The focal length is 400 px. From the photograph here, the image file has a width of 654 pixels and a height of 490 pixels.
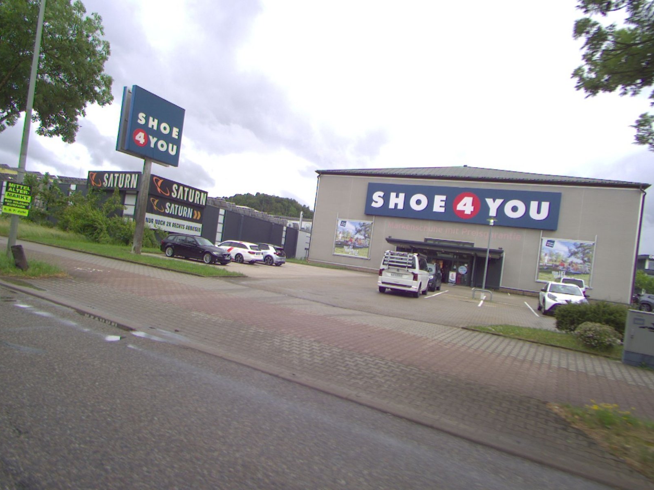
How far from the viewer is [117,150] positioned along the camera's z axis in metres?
19.3

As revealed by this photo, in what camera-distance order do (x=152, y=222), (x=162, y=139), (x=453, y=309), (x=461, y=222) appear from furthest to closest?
(x=461, y=222) > (x=152, y=222) > (x=162, y=139) > (x=453, y=309)

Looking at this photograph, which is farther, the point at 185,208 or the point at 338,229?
the point at 338,229

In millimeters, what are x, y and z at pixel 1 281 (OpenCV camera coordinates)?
(-7719, 827, 9365)

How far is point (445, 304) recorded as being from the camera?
17.2 metres

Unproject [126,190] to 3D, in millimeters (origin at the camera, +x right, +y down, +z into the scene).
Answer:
(-17909, -4710, 35713)

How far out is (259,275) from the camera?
19.9 metres

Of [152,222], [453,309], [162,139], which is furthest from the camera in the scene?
[152,222]

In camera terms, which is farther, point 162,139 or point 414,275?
point 162,139

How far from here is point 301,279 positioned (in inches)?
815

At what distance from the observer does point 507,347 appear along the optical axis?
28.4ft

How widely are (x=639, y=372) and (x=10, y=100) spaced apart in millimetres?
19352

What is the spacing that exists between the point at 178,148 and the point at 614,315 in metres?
19.9

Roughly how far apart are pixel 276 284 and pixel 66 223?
21093 mm

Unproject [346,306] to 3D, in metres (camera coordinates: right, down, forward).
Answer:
(0.61, 1.86, 12.53)

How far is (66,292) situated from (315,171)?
125ft

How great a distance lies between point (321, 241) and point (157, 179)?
18.1m

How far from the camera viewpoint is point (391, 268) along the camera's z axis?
60.3 ft

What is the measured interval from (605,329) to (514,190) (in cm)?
3121

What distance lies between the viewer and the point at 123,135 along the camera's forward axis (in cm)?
1937

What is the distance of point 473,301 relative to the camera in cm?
2135

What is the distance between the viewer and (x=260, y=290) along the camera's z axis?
44.5ft

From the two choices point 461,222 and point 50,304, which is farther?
point 461,222
